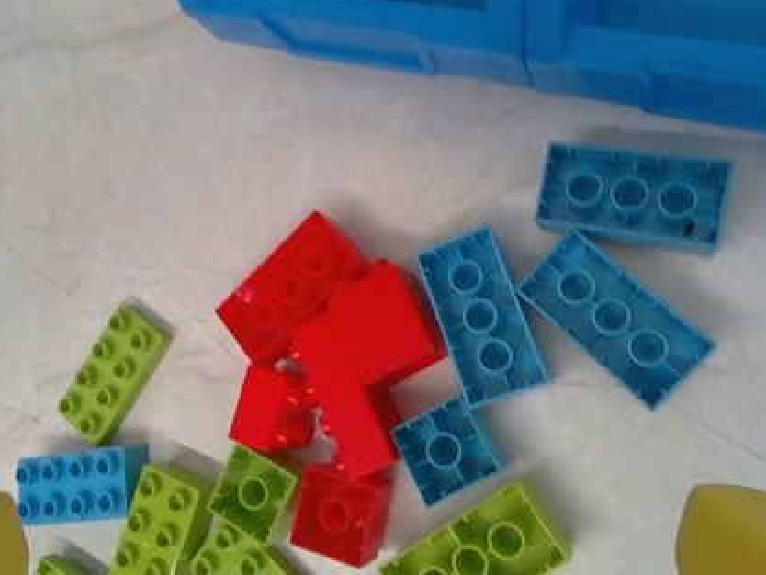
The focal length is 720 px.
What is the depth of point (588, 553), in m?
0.264
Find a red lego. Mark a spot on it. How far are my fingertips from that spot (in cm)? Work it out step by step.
Where the fingertips would meet: at (348, 526), depth ≈ 9.3 cm
Red lego: at (318, 259), depth ≈ 30.5 cm
Ahead = object depth − fingertip depth = 30.5 − 9.3 = 21.2 cm
Right of the fingertips ≈ -0.9 cm
Down from the fingertips ≈ -3.3 cm
Total distance = √(ahead² + right² + down²) = √(21.2² + (-0.9)² + (-3.3)²) = 21.5 cm
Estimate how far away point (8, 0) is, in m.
0.440
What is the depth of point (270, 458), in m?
0.298
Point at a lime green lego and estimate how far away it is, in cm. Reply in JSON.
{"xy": [502, 544], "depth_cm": 26.0}
